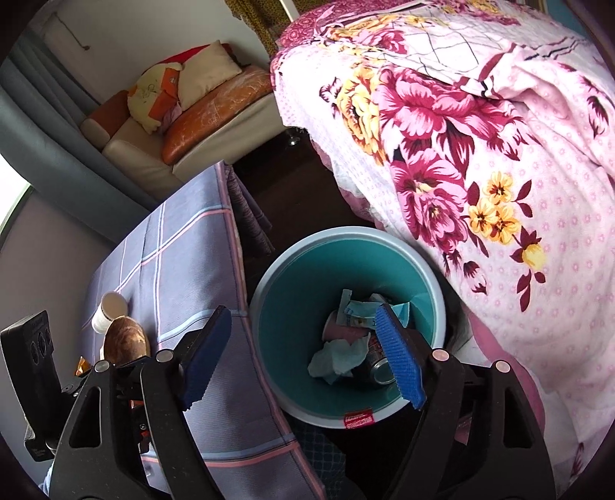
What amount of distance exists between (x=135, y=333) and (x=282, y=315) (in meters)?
0.236

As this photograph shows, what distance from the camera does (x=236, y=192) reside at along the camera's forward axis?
0.470 metres

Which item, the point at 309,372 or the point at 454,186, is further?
the point at 309,372

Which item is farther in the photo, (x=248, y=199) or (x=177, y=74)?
(x=177, y=74)

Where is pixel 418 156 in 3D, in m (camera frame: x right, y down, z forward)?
(0.103, -0.082, 0.184)

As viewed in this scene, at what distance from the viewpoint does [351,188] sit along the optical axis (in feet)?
1.559

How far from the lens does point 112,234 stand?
0.776 metres

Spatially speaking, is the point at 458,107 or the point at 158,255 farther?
the point at 158,255

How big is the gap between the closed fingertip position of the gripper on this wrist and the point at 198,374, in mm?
70

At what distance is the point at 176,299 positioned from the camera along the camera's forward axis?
279mm

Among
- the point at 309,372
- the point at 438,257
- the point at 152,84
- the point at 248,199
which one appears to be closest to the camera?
the point at 438,257

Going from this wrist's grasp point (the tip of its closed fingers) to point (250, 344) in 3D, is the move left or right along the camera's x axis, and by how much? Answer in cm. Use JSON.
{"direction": "left", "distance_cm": 6.3}

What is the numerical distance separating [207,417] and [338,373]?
0.211 metres

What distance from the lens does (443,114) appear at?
0.157 m

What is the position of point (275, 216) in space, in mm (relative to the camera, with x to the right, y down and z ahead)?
(-121, -137, 1014)

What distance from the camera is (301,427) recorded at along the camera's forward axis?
0.710 feet

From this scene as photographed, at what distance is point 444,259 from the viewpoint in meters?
0.213

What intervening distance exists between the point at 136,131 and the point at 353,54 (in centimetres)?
118.5

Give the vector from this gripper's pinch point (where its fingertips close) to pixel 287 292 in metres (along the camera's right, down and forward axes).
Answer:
(-0.025, 0.027, 0.204)

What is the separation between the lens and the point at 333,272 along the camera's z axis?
36.2 centimetres

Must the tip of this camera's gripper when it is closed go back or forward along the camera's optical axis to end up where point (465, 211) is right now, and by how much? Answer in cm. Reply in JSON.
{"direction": "forward", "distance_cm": 2.3}

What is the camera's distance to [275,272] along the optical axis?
306mm

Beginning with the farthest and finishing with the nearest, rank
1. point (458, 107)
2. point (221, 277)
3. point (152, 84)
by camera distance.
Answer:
1. point (152, 84)
2. point (221, 277)
3. point (458, 107)

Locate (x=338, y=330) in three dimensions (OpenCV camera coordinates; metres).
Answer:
(0.064, 0.151, 0.410)

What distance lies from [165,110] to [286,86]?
105.1 centimetres

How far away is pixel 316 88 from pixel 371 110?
5.74 inches

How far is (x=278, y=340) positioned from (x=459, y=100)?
1.178 feet
